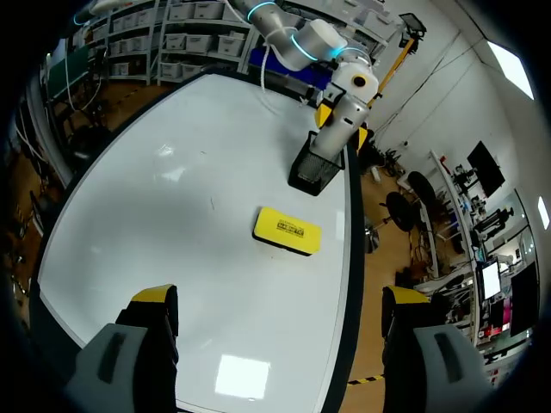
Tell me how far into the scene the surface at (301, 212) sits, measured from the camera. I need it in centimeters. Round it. 35 cm
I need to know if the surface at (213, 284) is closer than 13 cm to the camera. Nope
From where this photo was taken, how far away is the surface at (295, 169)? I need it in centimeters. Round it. 37 cm
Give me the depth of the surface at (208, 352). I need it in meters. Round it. 0.18 m
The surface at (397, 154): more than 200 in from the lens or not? Nope
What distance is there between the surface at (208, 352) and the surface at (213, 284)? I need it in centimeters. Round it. 10 cm
